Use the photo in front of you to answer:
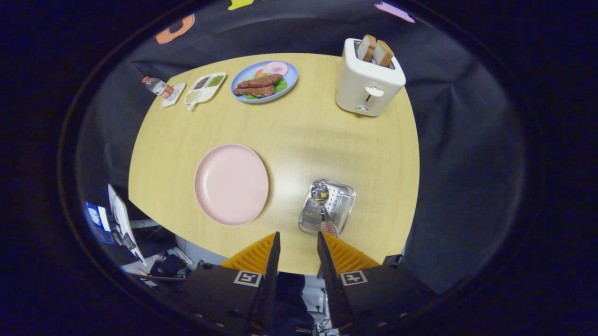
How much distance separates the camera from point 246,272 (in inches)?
2.47

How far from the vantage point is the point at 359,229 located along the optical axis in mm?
300

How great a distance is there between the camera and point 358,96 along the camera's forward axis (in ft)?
0.882

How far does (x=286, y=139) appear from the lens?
34.8 cm

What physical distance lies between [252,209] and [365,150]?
30.2 centimetres

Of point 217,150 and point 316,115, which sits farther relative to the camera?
point 316,115

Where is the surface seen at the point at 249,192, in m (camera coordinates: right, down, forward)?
(-0.122, 0.055, 0.322)

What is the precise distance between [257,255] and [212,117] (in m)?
0.447

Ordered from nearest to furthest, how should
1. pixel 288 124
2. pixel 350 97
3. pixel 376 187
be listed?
pixel 350 97 → pixel 376 187 → pixel 288 124

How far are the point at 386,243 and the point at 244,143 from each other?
45.6cm

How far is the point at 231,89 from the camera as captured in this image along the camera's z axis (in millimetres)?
334

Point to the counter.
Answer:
(327, 144)

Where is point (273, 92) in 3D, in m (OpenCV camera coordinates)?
(-0.077, -0.233, 0.331)

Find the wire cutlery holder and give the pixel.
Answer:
(345, 205)

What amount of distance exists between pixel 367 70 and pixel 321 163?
0.814ft

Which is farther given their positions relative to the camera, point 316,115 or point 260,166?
point 316,115

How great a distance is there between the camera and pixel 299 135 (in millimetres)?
349

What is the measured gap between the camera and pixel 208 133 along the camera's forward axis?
14.06 inches

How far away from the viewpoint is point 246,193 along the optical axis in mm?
322
